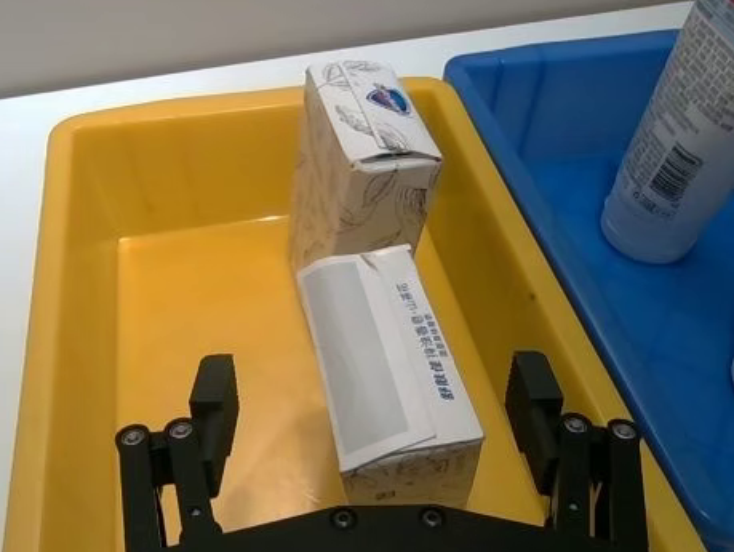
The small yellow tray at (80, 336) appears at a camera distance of 23.2 centimeters.
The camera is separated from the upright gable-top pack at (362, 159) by 20.6 centimeters.
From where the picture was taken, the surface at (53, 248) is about 23.5 centimeters away.
